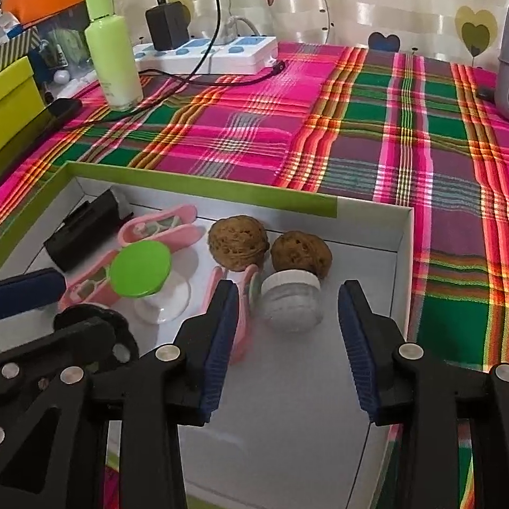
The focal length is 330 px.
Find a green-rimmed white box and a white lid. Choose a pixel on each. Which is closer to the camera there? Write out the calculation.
Green-rimmed white box: at (288, 460), depth: about 10.5 cm
White lid: at (283, 277), depth: about 13.9 cm
Compare the depths: 10.5 < 13.9
Closer to the camera: green-rimmed white box
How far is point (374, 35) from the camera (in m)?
0.397
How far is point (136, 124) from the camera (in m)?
0.304
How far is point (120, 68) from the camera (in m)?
0.302
